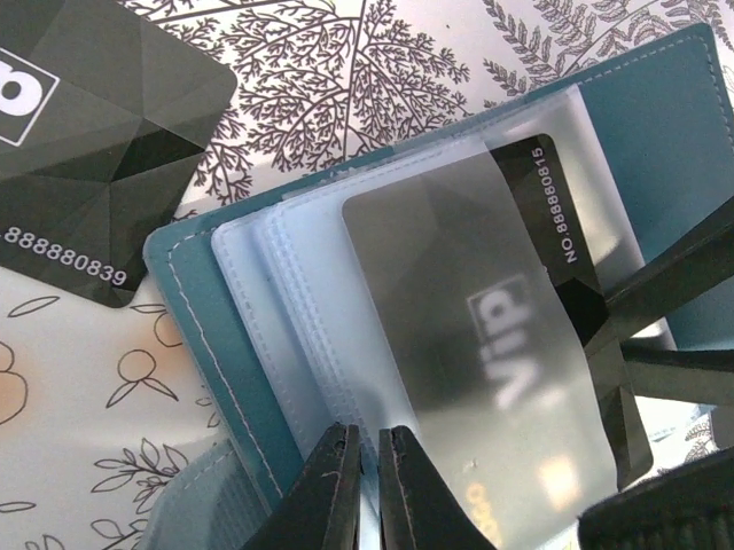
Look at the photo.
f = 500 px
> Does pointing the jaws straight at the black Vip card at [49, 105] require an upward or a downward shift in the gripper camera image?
up
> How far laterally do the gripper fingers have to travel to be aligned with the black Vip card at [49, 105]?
left 6 centimeters
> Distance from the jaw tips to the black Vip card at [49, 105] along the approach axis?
2 centimeters
